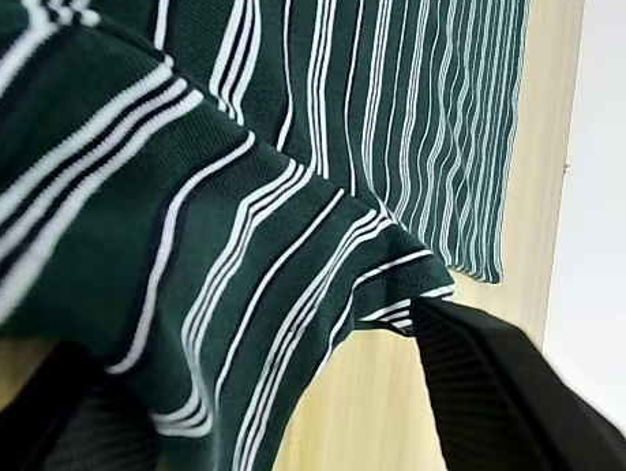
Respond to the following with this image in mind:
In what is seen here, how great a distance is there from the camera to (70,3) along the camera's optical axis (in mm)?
70

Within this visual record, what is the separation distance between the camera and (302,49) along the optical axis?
12.8 centimetres

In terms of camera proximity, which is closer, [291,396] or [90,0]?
[90,0]

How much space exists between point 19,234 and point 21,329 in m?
0.015

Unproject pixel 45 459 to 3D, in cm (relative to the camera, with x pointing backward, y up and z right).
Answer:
(-5.1, -2.9, -3.5)

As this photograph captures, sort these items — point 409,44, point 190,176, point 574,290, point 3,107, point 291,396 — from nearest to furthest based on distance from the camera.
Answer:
point 3,107 → point 190,176 → point 291,396 → point 409,44 → point 574,290

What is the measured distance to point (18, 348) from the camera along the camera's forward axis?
0.070 m

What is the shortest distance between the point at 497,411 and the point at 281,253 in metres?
0.064

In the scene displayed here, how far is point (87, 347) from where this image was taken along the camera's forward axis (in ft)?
0.212

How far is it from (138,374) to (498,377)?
5.7 centimetres

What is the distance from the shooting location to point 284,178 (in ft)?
0.347

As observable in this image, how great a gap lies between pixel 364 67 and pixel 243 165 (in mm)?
90

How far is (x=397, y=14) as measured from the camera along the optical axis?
18.1cm

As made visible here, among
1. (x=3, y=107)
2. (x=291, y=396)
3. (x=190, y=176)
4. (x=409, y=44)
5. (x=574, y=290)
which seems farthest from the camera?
(x=574, y=290)

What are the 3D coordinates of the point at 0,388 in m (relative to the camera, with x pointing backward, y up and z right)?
(-0.069, -0.027, -0.055)

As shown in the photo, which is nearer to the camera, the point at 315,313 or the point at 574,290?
the point at 315,313

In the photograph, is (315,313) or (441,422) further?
(315,313)

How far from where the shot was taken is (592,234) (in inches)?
25.52

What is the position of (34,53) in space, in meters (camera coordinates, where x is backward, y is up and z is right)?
(-0.061, 0.026, -0.041)

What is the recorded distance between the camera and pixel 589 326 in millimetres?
621

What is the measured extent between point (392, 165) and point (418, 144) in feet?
0.101

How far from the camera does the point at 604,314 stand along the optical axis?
0.614m
